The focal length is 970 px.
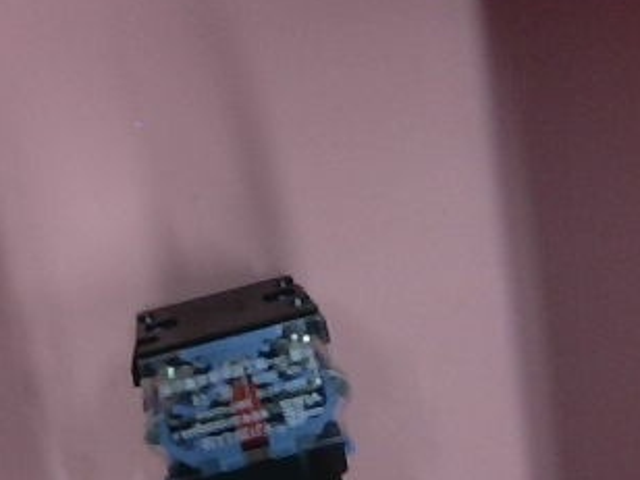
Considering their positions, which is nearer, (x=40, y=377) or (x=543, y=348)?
(x=40, y=377)

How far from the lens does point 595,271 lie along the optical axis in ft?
0.66

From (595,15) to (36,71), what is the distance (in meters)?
0.10

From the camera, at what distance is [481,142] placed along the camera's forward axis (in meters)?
0.19

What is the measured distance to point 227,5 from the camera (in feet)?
0.58

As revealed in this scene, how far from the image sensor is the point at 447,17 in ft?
0.61

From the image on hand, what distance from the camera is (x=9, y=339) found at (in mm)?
180

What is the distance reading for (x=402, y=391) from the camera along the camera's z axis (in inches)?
7.88

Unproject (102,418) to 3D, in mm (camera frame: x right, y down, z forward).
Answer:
(-43, 36, 188)

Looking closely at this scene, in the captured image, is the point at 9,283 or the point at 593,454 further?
the point at 593,454

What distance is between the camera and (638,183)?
0.20 metres

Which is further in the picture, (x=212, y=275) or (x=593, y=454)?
(x=593, y=454)

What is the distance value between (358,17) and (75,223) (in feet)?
0.21

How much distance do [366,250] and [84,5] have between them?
71 mm

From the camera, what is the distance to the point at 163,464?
0.19 m

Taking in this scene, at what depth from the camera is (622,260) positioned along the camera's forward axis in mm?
203

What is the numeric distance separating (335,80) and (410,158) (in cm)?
2.1

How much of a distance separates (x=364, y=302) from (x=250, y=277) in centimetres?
2.4

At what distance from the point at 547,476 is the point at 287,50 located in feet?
0.35

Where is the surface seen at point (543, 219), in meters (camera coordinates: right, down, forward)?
(0.043, -0.004, 0.198)

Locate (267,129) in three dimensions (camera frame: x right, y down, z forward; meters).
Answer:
(-0.010, -0.021, 0.183)
